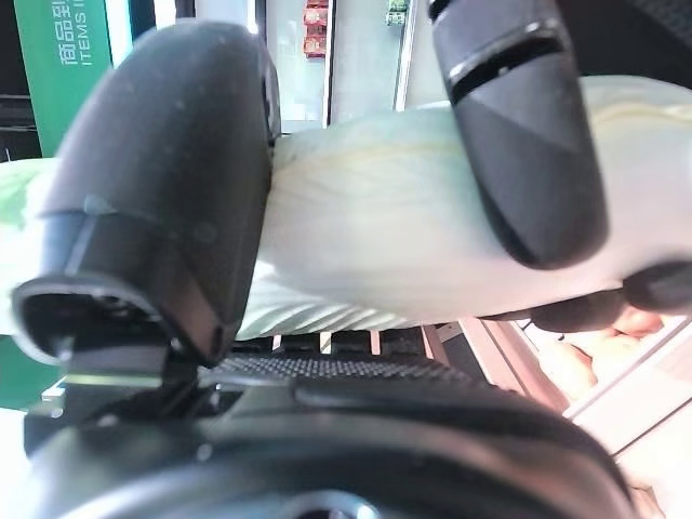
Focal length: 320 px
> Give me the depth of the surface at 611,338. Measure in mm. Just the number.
348
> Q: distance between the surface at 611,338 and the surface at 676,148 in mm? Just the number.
376
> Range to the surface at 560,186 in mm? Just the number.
66
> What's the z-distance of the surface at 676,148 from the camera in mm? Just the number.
74
